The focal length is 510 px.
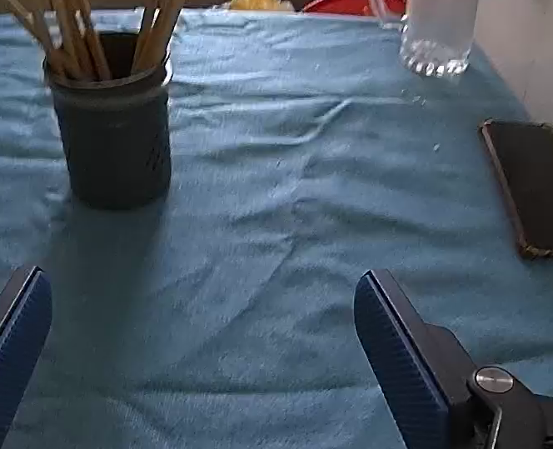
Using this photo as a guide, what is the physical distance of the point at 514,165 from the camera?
38.3 cm

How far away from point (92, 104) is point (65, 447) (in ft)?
0.617

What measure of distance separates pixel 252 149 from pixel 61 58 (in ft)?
0.535

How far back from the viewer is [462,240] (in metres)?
0.334

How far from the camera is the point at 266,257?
31.6 cm

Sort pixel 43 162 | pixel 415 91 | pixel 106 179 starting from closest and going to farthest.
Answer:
pixel 106 179, pixel 43 162, pixel 415 91

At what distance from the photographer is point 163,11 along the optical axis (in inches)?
11.44

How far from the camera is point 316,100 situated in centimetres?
45.1

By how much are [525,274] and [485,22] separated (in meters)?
0.602

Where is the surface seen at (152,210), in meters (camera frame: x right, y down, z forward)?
(-0.083, -0.009, 0.340)

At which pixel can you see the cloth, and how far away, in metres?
[253, 230], 0.333 metres

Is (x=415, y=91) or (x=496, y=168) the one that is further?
(x=415, y=91)

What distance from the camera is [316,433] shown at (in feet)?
0.770

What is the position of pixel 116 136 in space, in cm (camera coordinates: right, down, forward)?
(-9.6, -5.2, 29.4)

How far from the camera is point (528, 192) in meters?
0.359

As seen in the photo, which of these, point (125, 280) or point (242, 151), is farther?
point (242, 151)

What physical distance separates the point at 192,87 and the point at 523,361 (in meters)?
0.361

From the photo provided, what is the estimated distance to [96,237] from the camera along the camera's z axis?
1.041 ft
